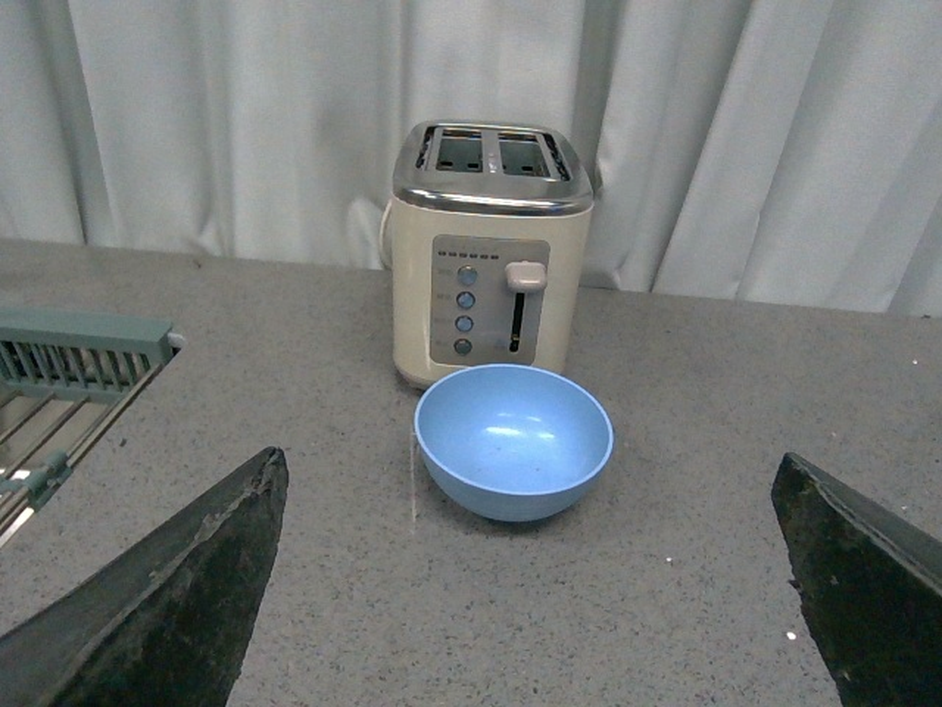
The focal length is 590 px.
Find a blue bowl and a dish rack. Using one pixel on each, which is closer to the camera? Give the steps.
Blue bowl: at (515, 441), depth: about 46.0 cm
Dish rack: at (74, 367), depth: about 58.8 cm
Comparison: 46.0 < 58.8
Closer to the camera: blue bowl
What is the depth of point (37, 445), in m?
0.499
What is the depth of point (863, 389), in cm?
57.0
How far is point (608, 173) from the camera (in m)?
0.618
